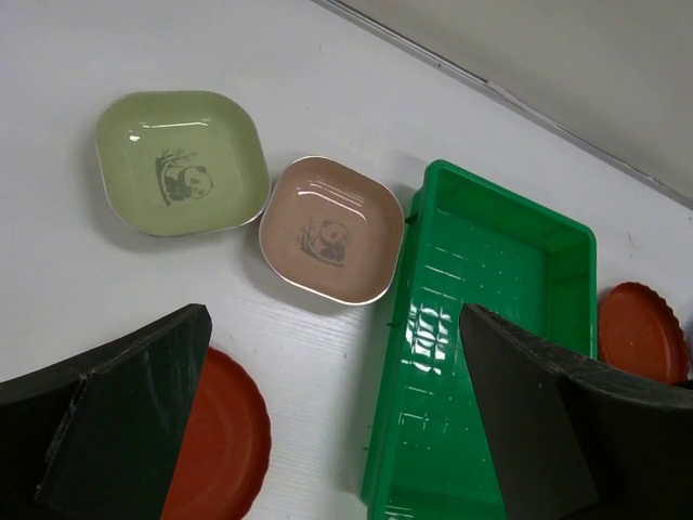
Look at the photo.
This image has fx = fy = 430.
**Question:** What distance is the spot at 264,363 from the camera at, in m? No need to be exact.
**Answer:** 0.40m.

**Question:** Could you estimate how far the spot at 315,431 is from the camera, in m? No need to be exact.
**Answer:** 0.40m.

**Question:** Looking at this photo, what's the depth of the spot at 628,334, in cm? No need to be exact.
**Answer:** 59cm.

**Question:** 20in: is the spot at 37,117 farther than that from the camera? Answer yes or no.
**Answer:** No.

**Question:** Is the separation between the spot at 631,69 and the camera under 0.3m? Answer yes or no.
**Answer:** No.

